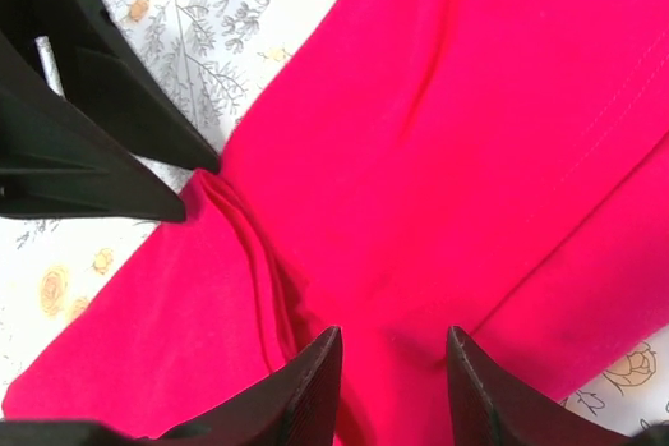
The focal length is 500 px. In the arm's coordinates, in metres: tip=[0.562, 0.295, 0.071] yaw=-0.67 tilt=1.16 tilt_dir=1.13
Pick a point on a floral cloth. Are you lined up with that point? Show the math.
Floral cloth: at (213, 27)
Where the gripper would land if it went straight down: (435, 345)
Offset right in the image ≈ -0.144 m
Offset up in the image ≈ 0.192 m
Image right, in the arm's axes = (cos(yaw), sin(yaw)) = (cos(-0.67), sin(-0.67)) = (0.784, -0.621)
Image up, in the arm's axes = (-sin(yaw), cos(yaw)) = (0.621, 0.784)
Move = offset right × image right + offset up × image up = -0.144 × (0.784, -0.621) + 0.192 × (0.621, 0.784) = (0.006, 0.240) m
Target = tip + move = (0.562, 0.295) + (0.006, 0.240) = (0.568, 0.535) m
Distance to move = √(0.006² + 0.240²) = 0.240 m
Lined up (within 0.02 m)? 0.240 ≥ 0.02, so no
